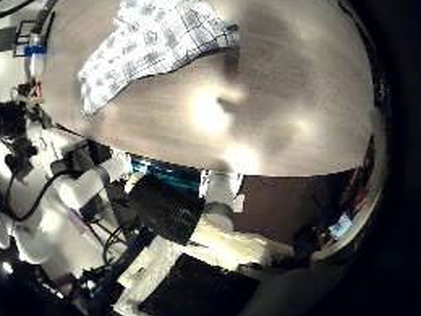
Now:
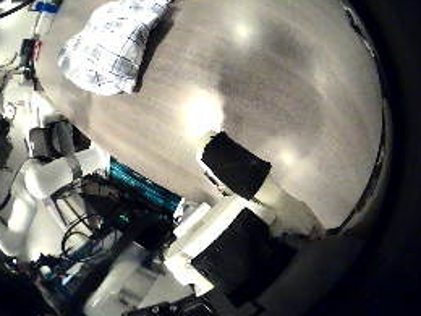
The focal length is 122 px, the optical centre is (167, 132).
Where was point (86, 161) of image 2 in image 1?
[112, 168]
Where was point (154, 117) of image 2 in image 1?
[157, 109]
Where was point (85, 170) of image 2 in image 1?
[112, 177]
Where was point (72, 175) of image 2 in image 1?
[101, 183]
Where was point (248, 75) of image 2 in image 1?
[213, 54]
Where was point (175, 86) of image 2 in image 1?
[165, 81]
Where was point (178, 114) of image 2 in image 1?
[173, 100]
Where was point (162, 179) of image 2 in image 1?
[177, 157]
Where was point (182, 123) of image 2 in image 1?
[178, 107]
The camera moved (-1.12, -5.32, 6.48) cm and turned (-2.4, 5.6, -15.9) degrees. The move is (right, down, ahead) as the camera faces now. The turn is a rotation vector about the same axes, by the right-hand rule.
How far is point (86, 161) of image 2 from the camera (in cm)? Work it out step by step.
In image 1: (112, 168)
Lens distortion: too large to triangulate
Estimated depth ≈ 40.2 cm
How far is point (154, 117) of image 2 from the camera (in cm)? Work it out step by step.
In image 1: (157, 109)
Lens distortion: small
With the camera's turn undone = (157, 109) rotated by (2.4, -5.6, 15.9) degrees = (152, 100)
Shift in y = 100 − 117 = -17 px
Pixels from centre = 100 − 132 = -32 px
Depth = (focal length × move down − pixels from centre × move ahead) / shift = (122 × (-5.32) − (-32) × 6.48) / (-17) = (-649.04 − (-207.36)) / (-17) = -441.68 / (-17) = 26.0 cm
